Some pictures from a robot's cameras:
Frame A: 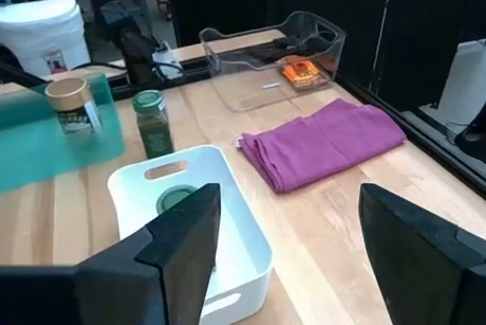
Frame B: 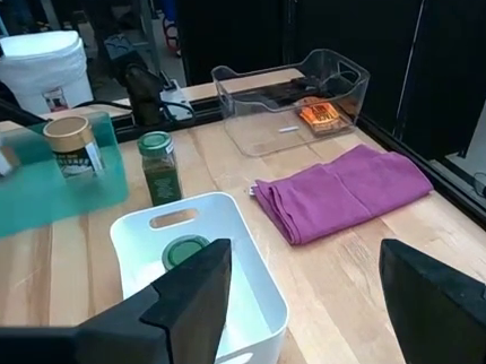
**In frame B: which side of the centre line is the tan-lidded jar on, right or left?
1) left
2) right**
1)

